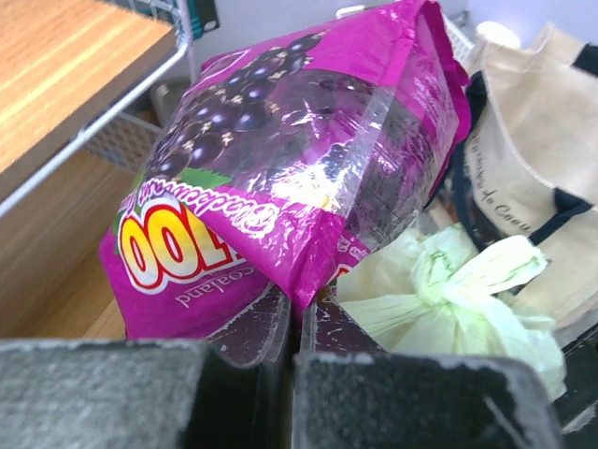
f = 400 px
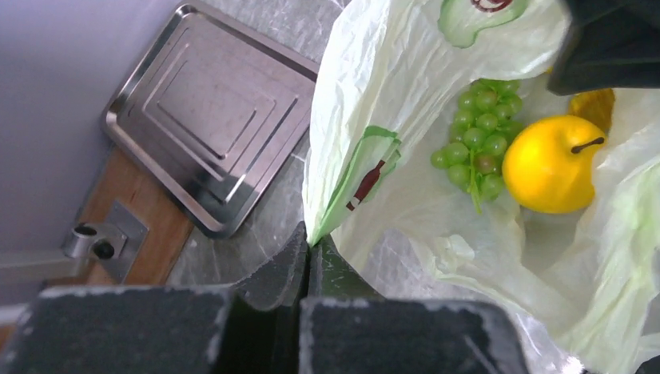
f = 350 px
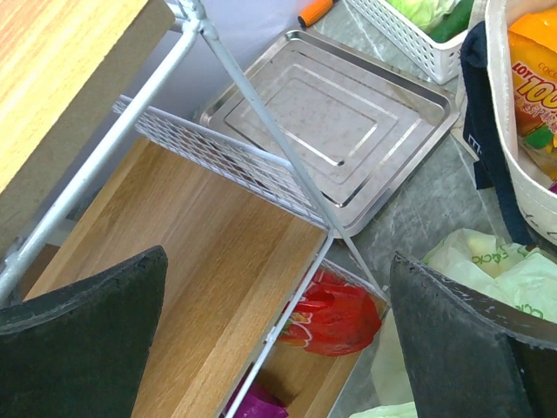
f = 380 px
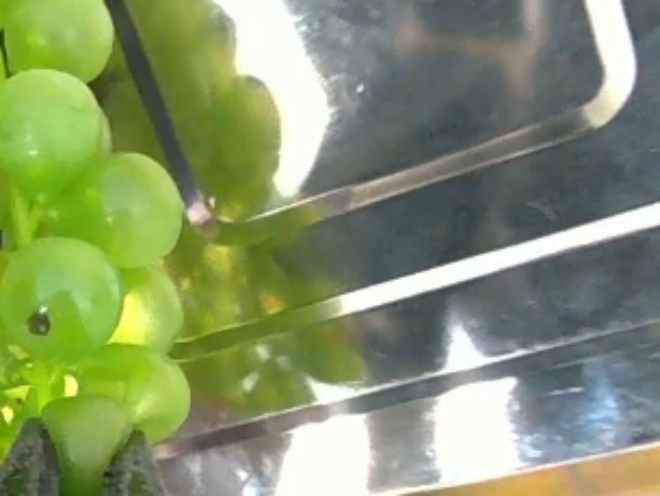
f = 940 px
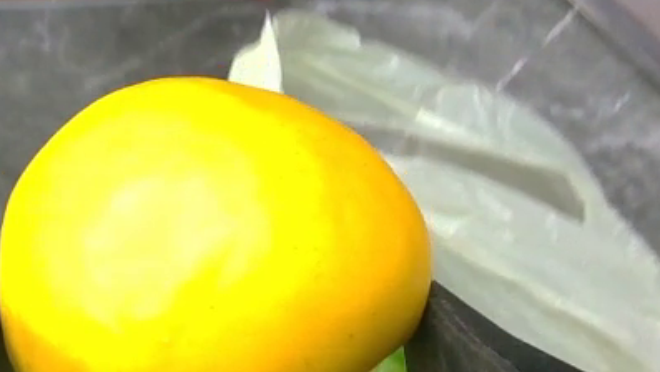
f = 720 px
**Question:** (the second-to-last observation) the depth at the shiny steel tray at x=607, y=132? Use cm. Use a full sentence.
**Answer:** The camera is 19.1 centimeters from the shiny steel tray at x=607, y=132.

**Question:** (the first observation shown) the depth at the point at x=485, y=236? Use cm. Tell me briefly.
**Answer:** Close to 46.5 centimeters.

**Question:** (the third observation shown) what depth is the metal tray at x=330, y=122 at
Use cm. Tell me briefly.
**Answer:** Roughly 55.6 centimeters.

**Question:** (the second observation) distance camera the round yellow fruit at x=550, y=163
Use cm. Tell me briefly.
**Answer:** The round yellow fruit at x=550, y=163 sits about 25.7 centimeters away.

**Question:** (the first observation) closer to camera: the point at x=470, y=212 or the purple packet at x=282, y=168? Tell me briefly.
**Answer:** It's the purple packet at x=282, y=168.

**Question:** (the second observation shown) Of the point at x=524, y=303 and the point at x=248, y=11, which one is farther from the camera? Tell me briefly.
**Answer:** Looks like the point at x=248, y=11.

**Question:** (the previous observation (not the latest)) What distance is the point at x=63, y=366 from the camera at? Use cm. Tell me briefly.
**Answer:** Close to 14.5 centimeters.

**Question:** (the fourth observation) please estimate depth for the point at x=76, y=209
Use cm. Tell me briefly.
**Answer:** Roughly 15.1 centimeters.

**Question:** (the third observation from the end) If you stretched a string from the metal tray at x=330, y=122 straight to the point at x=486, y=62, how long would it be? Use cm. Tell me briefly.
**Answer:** 31.4 centimeters or so.

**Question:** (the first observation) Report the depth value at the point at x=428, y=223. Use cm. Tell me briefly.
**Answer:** It's 61.6 centimeters away.

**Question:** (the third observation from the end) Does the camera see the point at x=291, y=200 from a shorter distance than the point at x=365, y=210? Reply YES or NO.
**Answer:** YES

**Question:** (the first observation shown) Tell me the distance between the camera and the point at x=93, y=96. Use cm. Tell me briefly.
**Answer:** About 17.5 centimeters from the camera.

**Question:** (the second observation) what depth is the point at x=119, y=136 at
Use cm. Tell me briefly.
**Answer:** It's about 55.4 centimeters away.

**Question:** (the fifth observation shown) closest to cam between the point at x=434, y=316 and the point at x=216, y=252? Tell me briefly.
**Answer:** The point at x=216, y=252 is closer.

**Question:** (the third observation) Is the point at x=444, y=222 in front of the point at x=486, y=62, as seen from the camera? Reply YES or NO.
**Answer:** NO

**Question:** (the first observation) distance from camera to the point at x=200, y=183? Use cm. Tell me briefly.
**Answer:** It's roughly 12.7 centimeters from the lens.

